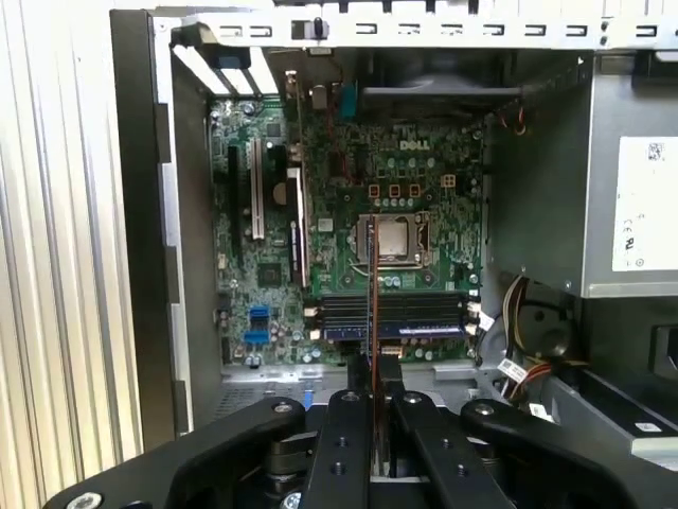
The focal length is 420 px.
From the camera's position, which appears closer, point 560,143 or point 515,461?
point 515,461

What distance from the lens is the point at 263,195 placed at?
1.214ft

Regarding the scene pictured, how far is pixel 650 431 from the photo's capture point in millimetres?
271

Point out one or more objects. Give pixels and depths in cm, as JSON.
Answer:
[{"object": "motherboard", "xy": [270, 291], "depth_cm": 38.8}]

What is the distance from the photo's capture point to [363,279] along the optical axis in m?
0.390

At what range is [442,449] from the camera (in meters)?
0.089

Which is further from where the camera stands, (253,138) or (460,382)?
(460,382)

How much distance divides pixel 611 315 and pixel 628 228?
151 millimetres

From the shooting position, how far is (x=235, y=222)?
0.373 m

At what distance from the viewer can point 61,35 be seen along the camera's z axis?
1.200ft

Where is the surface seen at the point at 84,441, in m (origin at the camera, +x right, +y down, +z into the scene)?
(-0.254, 0.181, 0.412)

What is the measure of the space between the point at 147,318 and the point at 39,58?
29.9cm

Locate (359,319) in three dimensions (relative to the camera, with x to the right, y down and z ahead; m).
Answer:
(0.018, 0.056, 0.386)

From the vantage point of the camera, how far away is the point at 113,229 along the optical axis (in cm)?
38.8

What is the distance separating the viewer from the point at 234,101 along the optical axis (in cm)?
36.6

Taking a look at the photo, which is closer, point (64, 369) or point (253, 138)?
point (253, 138)

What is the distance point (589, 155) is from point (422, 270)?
0.179 m

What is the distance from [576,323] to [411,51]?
0.325m
